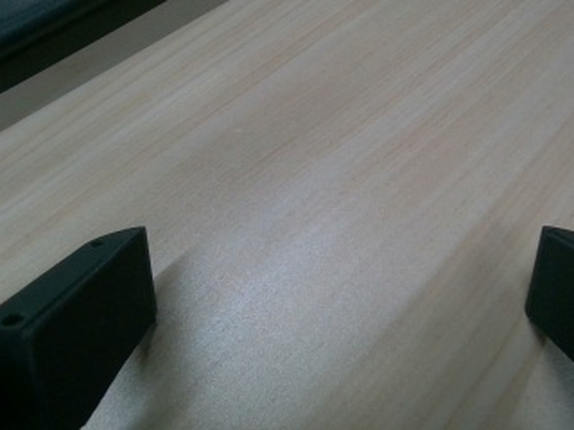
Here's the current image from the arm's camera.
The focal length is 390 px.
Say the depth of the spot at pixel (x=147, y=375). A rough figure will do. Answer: 0.08 m.
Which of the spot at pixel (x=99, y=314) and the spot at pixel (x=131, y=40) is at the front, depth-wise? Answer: The spot at pixel (x=99, y=314).
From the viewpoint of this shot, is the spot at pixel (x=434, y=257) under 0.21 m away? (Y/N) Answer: Y.
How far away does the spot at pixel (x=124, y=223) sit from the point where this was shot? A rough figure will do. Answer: 0.11 m.
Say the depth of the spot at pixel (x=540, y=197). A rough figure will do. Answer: 0.10 m.
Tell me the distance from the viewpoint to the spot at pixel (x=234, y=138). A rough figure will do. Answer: 0.12 m.
